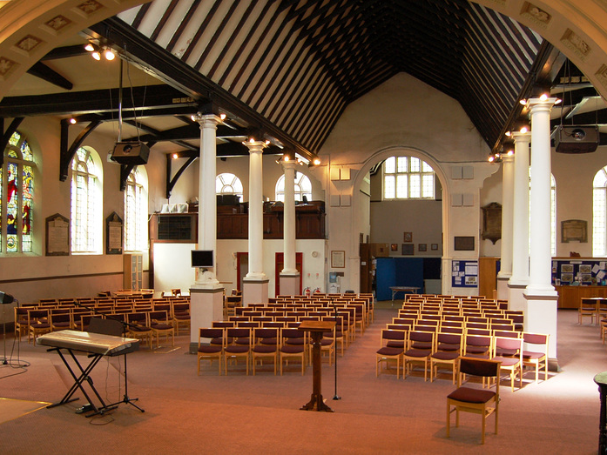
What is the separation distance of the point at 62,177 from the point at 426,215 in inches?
607

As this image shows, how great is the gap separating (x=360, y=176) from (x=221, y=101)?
1017 centimetres

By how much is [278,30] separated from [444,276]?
38.7 feet

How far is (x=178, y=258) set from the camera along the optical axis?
66.0 feet

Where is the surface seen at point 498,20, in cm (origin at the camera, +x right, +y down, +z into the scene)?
(374, -397, 956)

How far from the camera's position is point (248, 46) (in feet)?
36.1

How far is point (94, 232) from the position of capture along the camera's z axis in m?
17.5

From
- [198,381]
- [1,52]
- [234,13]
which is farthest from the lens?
[234,13]

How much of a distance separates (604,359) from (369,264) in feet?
39.2

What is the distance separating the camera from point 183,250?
2010cm

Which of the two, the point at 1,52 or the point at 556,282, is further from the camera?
the point at 556,282

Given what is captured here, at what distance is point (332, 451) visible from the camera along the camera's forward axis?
15.3 feet

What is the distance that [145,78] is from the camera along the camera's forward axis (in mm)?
11748

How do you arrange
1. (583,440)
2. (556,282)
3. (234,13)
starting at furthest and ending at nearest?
(556,282), (234,13), (583,440)

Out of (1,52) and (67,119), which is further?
(67,119)

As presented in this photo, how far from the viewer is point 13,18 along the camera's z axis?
13.8ft

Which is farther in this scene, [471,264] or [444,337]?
[471,264]

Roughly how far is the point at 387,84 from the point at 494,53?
30.8 ft

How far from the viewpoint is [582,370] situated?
8959mm

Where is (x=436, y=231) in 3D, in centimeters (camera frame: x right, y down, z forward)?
(622, 20, 2325)

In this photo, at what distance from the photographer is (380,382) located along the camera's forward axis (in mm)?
7961

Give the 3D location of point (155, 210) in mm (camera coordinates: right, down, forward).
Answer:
(-6197, -694, 20827)

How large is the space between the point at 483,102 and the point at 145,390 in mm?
12504
